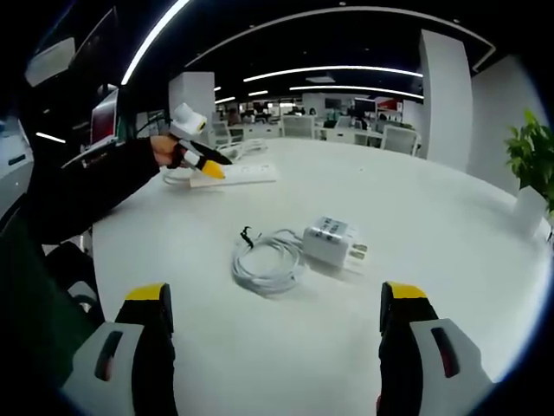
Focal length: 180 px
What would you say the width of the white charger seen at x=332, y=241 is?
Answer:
1.9 inches.
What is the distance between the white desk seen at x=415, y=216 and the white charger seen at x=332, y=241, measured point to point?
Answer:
9.3 inches.
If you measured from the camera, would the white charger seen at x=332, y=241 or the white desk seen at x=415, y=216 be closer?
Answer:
The white charger.
